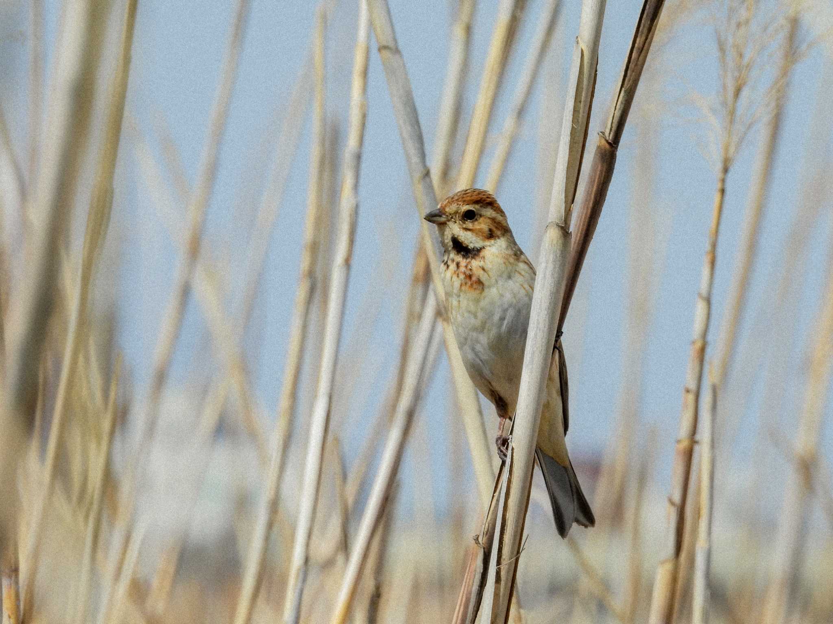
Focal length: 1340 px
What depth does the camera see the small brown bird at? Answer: Roughly 51 centimetres
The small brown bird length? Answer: Roughly 14 centimetres
